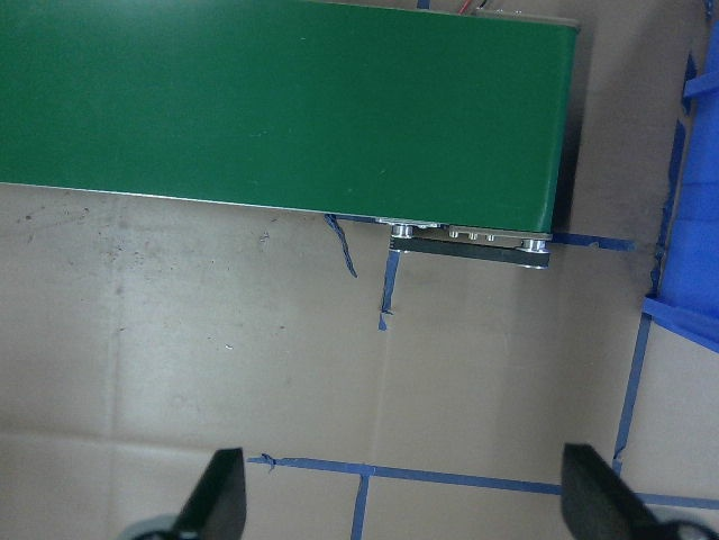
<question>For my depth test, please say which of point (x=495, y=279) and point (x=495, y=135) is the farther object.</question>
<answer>That would be point (x=495, y=279).</answer>
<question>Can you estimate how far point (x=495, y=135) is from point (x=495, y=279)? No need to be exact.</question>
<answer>roughly 141 mm</answer>
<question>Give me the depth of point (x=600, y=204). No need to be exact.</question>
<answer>Roughly 466 mm from the viewpoint.</answer>
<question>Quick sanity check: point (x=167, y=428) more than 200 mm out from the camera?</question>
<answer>yep</answer>
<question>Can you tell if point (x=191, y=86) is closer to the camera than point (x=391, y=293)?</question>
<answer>yep</answer>
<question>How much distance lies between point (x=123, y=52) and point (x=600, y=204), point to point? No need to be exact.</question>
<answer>About 411 mm, straight-line.</answer>
